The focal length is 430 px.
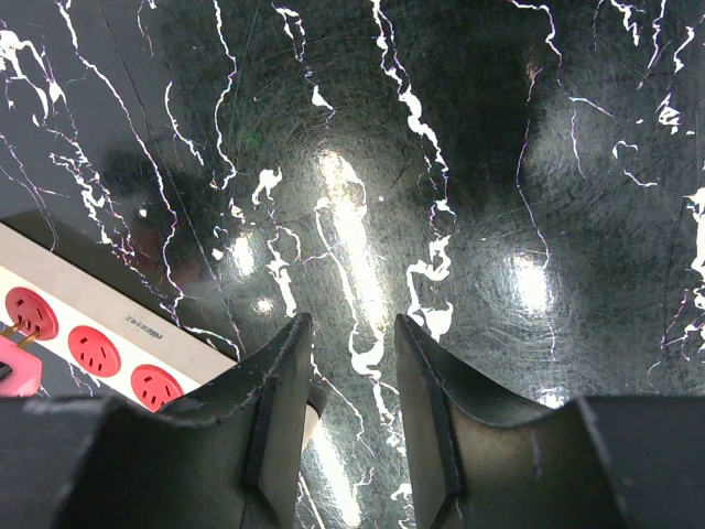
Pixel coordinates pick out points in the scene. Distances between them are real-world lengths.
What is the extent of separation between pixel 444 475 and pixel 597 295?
0.16 metres

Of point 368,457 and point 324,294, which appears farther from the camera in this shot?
point 368,457

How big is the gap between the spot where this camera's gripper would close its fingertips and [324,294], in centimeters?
8.3

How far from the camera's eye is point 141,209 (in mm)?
240

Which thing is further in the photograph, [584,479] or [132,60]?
[132,60]

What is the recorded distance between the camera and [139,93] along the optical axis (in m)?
0.21

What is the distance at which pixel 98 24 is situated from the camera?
0.20 meters

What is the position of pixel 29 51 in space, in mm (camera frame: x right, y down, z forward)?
(-167, -111, 217)

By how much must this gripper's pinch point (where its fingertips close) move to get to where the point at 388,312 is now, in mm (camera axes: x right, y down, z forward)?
(18, 3, 75)

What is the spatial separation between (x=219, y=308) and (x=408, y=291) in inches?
4.49

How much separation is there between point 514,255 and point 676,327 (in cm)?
7.7

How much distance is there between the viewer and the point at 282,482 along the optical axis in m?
0.09

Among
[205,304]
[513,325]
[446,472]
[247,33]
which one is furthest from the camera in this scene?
[205,304]

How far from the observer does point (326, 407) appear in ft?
0.87

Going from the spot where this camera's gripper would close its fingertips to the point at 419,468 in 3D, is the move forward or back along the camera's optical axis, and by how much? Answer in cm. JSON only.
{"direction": "back", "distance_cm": 5.6}

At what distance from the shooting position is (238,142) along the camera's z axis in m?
0.21

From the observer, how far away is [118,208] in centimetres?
24.4

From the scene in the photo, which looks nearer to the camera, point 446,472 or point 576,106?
point 446,472

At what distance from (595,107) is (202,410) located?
0.555ft

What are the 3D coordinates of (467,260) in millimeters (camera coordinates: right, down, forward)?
(51, -4, 201)

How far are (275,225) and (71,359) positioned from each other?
0.539ft

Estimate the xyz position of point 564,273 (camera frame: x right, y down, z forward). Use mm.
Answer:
(92, 2, 190)

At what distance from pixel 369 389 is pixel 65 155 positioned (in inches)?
8.52

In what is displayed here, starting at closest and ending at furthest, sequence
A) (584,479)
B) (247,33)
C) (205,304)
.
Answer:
(584,479) < (247,33) < (205,304)

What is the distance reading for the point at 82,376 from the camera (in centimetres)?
32.0

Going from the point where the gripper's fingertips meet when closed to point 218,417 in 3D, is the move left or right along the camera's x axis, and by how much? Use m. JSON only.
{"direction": "left", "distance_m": 0.019}

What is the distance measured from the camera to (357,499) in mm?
294
